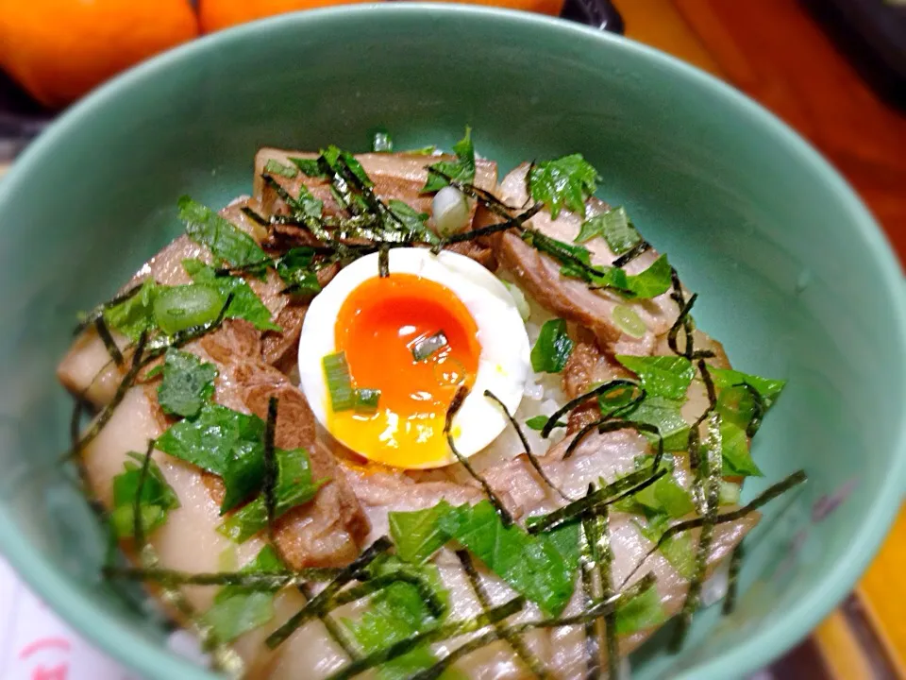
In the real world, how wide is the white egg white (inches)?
1.7 inches
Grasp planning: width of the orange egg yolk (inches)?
1.0 inches
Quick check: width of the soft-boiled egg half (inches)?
1.7 inches
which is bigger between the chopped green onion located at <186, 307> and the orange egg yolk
the orange egg yolk
